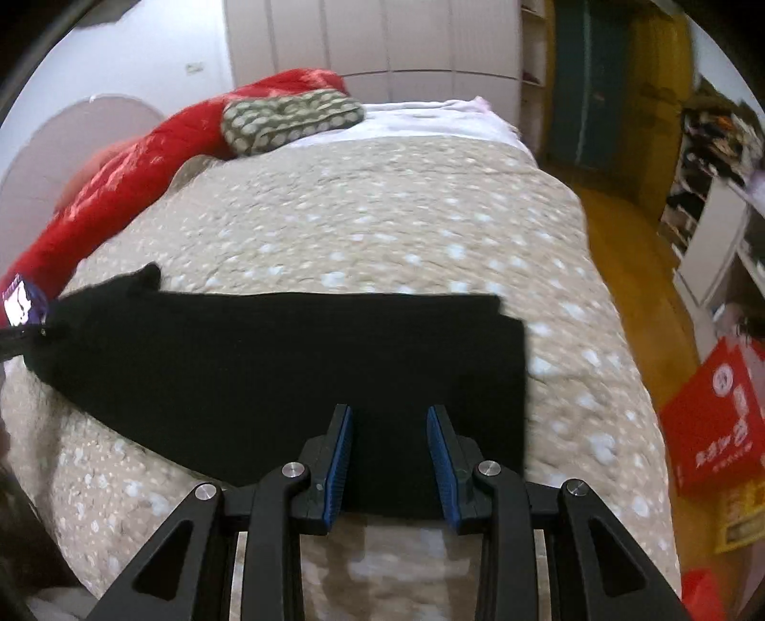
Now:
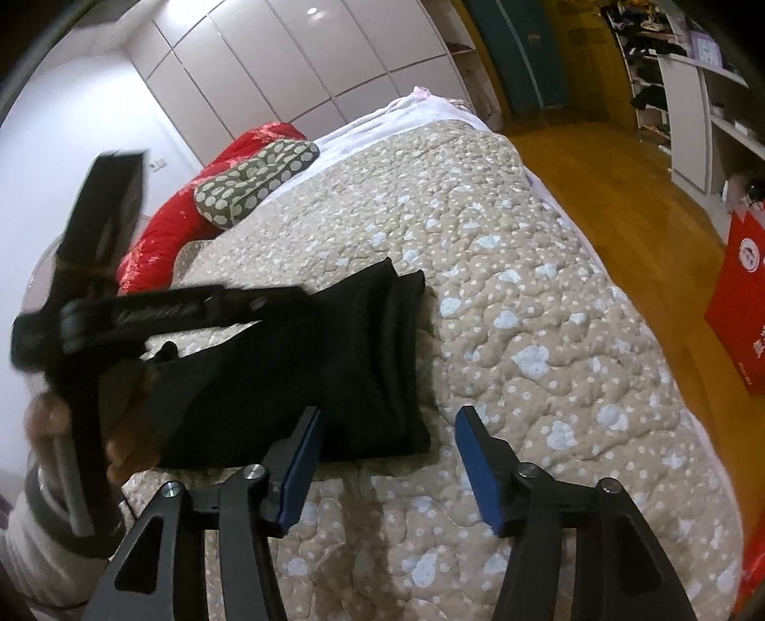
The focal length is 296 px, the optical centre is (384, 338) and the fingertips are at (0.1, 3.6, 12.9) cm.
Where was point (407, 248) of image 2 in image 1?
[492, 278]
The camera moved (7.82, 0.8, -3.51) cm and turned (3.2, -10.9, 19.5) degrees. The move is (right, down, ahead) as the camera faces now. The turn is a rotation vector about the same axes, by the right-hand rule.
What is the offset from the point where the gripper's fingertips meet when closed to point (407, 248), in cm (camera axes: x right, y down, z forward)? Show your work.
Match in image 1: (492, 278)
Lens distortion: small
Corrected for the turn = (492, 278) rotated by (-3.2, 10.9, -19.5) degrees = (532, 246)
Parallax in x = 532 - 407 = 125 px
Pixels from centre = 532 - 384 = 148 px
Depth = (focal length * move right - pixels from centre * move ahead) / parallax = (296 * 7.82 - 148 * (-3.51)) / 125 = (2314.72 - (-519.48)) / 125 = 2834.2 / 125 = 22.7 cm
Right of the camera: about 1.8 cm
Down from the camera: about -7.2 cm
Offset = (right, down, depth) - fingertips = (1.8, -7.2, 22.7) - (0.1, 3.6, 12.9) = (1.7, -10.8, 9.8) cm
Between the fingers? no
